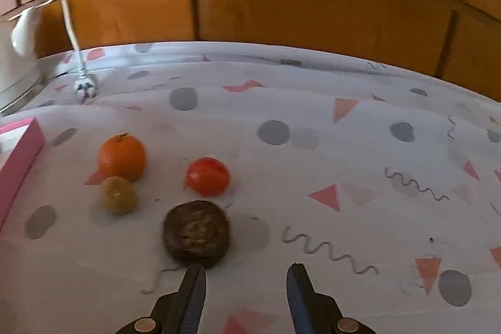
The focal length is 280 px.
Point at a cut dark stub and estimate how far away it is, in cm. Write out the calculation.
Position in the image: (196, 234)
Edge pixels: (163, 234), (229, 234)
Size in pixels = 229 - 163 = 66 px
Actual size ≈ 3.8 cm
Distance from the camera = focal length × actual size / size in pixels = 280 × 3.8 / 66 = 16.1 cm
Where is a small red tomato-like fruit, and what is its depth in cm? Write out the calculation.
Position in the image: (206, 174)
Edge pixels: (188, 167), (227, 186)
Size in pixels = √((227 - 188)² + (186 - 167)²) = 43 px
Actual size ≈ 3.1 cm
Distance from the camera = focal length × actual size / size in pixels = 280 × 3.1 / 43 = 20.2 cm
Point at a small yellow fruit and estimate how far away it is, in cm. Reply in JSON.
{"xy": [117, 191], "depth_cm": 17.5}
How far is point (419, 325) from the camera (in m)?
0.132
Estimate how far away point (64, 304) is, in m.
0.134
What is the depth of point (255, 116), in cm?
26.5
